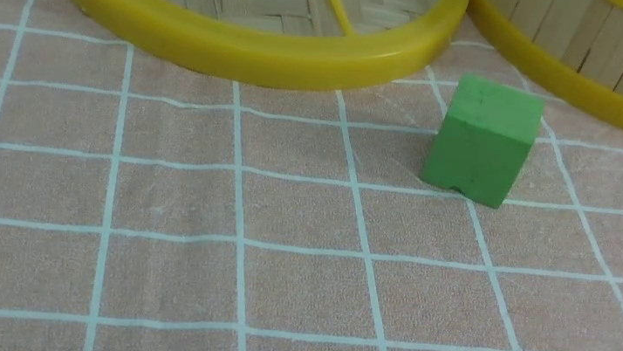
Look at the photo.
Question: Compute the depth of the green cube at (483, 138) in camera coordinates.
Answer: approx. 32.6 cm

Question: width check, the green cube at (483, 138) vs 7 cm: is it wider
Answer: no

